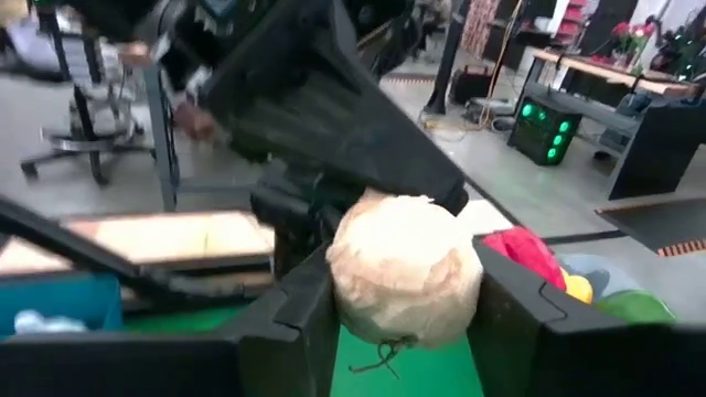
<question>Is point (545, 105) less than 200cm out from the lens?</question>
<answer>no</answer>
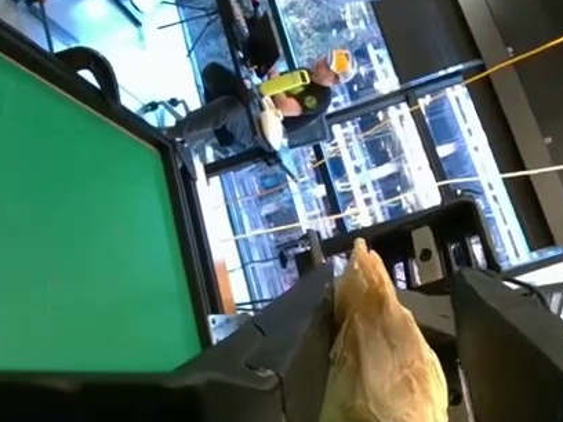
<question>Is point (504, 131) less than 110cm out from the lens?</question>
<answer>no</answer>
